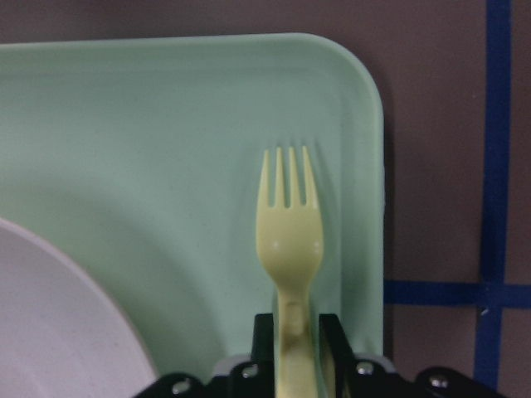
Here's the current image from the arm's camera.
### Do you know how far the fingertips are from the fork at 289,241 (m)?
0.043

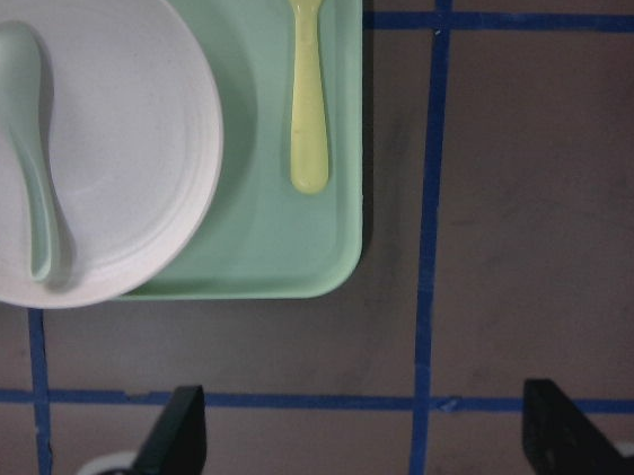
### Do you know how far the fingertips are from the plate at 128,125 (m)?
0.217

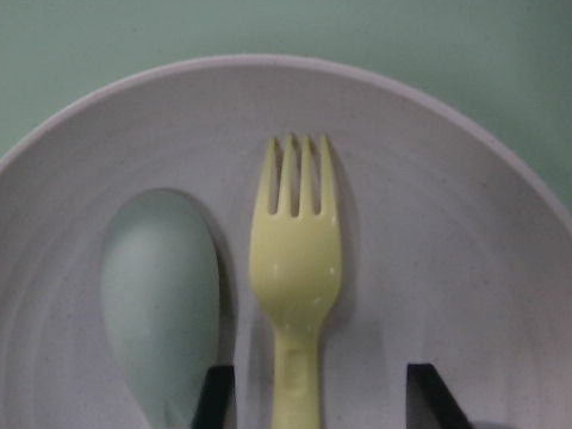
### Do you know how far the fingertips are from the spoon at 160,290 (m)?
0.056

